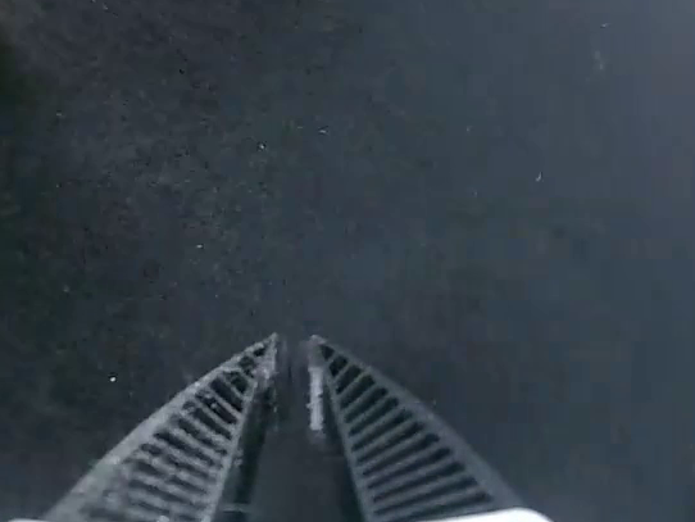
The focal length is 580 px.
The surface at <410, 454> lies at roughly 9.5 centimetres from the camera.
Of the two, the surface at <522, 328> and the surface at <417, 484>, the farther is the surface at <522, 328>.
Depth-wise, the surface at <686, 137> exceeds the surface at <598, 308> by 4.9 centimetres.
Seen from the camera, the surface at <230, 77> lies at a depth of 20.1 centimetres.
